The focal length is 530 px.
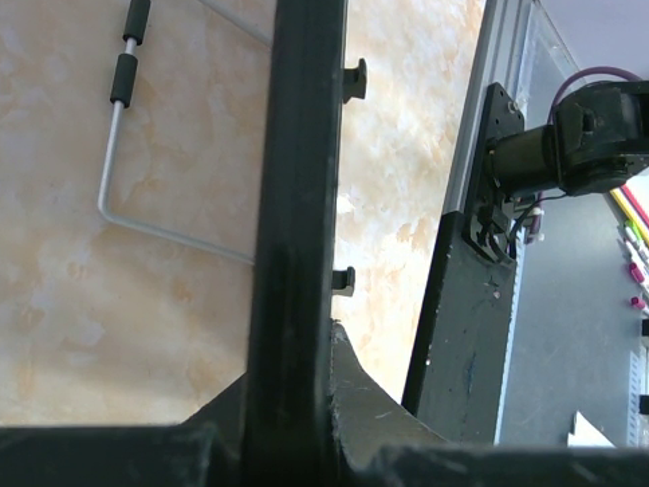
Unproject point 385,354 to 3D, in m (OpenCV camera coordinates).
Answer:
(0.046, 0.085, 0.400)

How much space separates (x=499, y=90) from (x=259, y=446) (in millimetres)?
583

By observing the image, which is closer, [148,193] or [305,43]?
[305,43]

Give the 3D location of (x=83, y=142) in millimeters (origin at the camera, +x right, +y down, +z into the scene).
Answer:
(-120, -50, 257)

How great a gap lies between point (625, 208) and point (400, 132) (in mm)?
548

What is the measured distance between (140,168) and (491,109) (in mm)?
401

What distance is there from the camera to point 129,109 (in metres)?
0.278

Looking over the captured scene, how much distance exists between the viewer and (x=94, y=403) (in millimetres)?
241

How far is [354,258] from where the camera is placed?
39.2 cm

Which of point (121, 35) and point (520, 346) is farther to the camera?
point (520, 346)

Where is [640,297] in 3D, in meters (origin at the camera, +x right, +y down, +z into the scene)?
(0.490, 0.084, 0.826)

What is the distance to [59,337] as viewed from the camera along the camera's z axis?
0.770ft

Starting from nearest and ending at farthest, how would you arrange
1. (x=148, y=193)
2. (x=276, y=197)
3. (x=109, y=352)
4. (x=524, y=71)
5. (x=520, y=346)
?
(x=276, y=197) < (x=109, y=352) < (x=148, y=193) < (x=520, y=346) < (x=524, y=71)

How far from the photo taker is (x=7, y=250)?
0.225 m

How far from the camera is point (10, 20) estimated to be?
24.1 cm

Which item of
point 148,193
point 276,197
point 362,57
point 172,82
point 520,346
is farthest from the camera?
point 520,346

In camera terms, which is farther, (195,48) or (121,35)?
(195,48)

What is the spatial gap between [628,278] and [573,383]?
0.923ft

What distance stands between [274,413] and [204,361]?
0.234 meters

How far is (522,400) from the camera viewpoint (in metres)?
0.533

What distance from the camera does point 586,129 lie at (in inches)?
17.69

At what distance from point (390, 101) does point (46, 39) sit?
27.8 centimetres

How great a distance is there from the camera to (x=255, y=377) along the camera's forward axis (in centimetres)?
6.5
